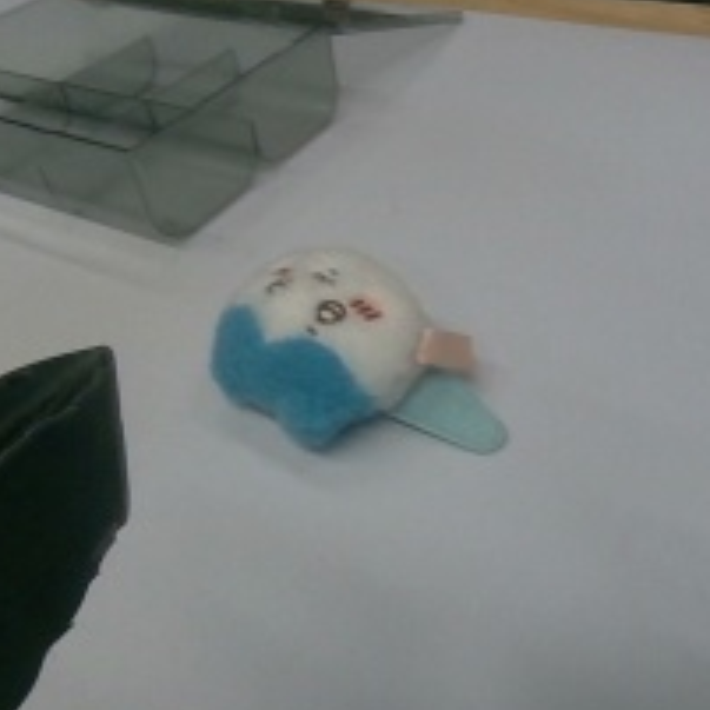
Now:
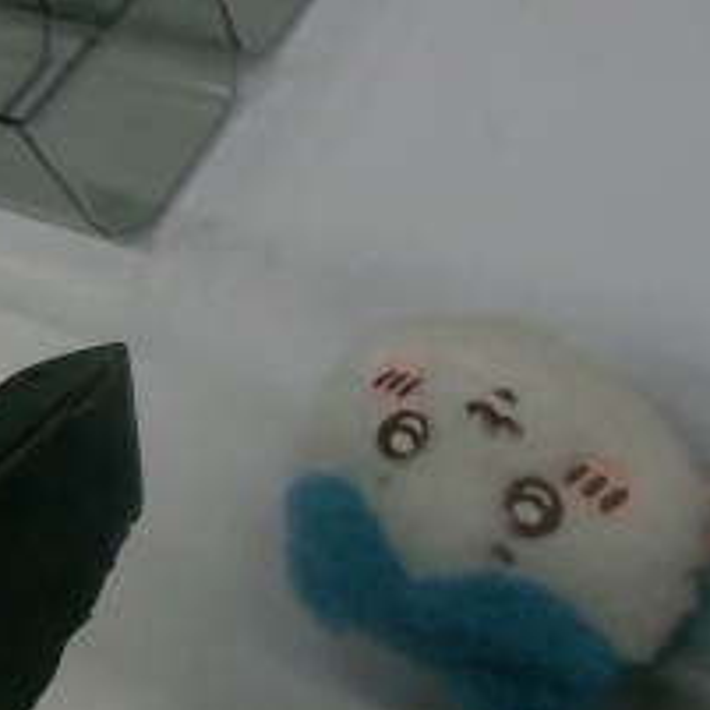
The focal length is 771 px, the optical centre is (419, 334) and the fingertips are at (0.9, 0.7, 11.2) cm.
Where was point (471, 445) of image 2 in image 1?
[309, 287]
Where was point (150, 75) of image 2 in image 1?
[200, 165]
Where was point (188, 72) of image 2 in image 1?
[225, 165]
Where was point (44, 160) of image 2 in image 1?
[135, 175]
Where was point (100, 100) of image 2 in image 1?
[170, 173]
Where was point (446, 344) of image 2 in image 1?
[313, 253]
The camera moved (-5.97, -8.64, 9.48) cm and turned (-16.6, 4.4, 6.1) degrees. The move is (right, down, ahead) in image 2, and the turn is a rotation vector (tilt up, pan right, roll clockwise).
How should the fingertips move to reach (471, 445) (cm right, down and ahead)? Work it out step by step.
In image 1: (309, 287)
Lens distortion: small
Without the rotation = (309, 287) rotated by (16.6, -4.4, -6.1) degrees = (222, 67)
Shift in y = 67 − 445 = -378 px
Pixels from centre = 67 − 334 = -267 px
Depth = (focal length × move down − pixels from centre × move ahead) / shift = (771 × (-8.64) − (-267) × 9.48) / (-378) = (-6661.44 − (-2531.16)) / (-378) = -4130.28 / (-378) = 10.9 cm
Right of the camera = (x − centre x) × depth / focal length = (471 − 419) × 10.9 / 771 = 0.7 cm
Down from the camera = (y − centre y) × depth / focal length = (445 − 334) × 10.9 / 771 = 1.6 cm
From the fingertips = (right, down, depth) − fingertips = (0.7, 1.6, 10.9) − (0.9, 0.7, 11.2) = (-0.2, 0.9, -0.3) cm
Would closing now pinch that exact spot? yes
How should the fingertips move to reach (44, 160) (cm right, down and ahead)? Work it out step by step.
In image 1: (135, 175)
Lens distortion: small
Without the rotation = (135, 175) rotated by (16.6, -4.4, -6.1) degrees = (0, -50)
Shift in y = -50 − 160 = -210 px
Pixels from centre = -50 − 334 = -384 px
Depth = (focal length × move down − pixels from centre × move ahead) / shift = (771 × (-8.64) − (-384) × 9.48) / (-210) = (-6661.44 − (-3640.32)) / (-210) = -3021.12 / (-210) = 14.4 cm
Right of the camera = (x − centre x) × depth / focal length = (44 − 419) × 14.4 / 771 = -7.0 cm
Down from the camera = (y − centre y) × depth / focal length = (160 − 334) × 14.4 / 771 = -3.2 cm
From the fingertips = (right, down, depth) − fingertips = (-7.0, -3.2, 14.4) − (0.9, 0.7, 11.2) = (-7.9, -3.9, 3.2) cm
Would closing now pinch that exact spot? no
